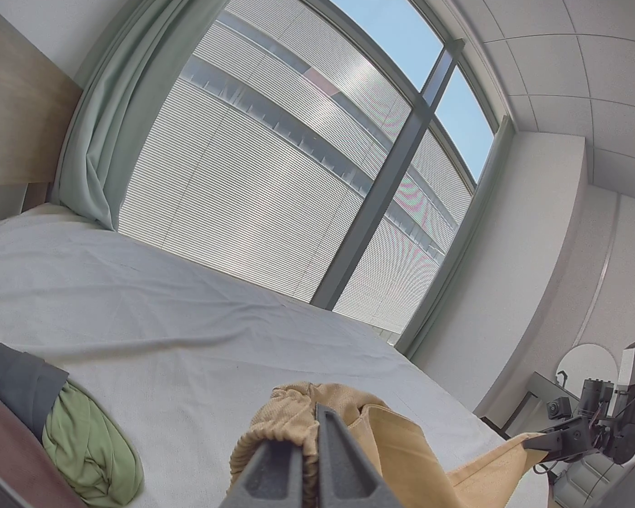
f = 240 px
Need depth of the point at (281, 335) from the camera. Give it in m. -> 0.75 meters
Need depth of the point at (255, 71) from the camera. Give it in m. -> 1.00 meters
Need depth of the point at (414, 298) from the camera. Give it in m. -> 1.98 meters
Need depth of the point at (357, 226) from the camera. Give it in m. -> 1.56 meters
